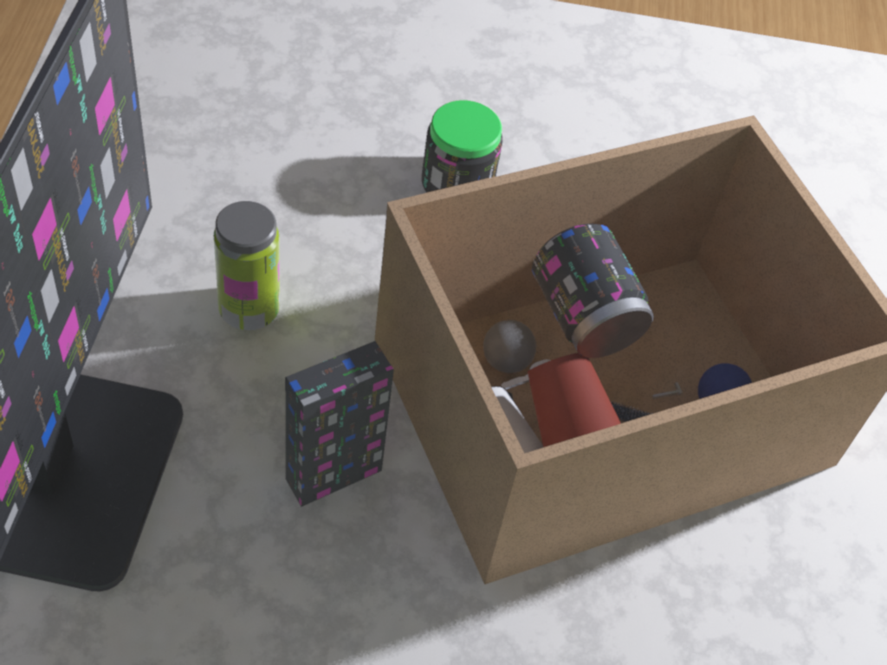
The estimated depth of the box at (336,422) from the camera is 117.3 centimeters.
The estimated distance from the jar at (247,265) to the spot at (293,101) is 36.8 centimeters.
The spot at (240,253) sits 127.7 centimeters from the camera.
The scene depth at the jar at (247,265) is 128.9 centimeters.
In camera coordinates, the spot at (198,620) has a depth of 119.1 centimeters.
The spot at (293,101) appears at a camera distance of 158.8 centimeters.
Along the camera's viewing axis, the spot at (857,354) is 116.4 centimeters out.
The camera is separated from the spot at (139,507) by 124.0 centimeters.
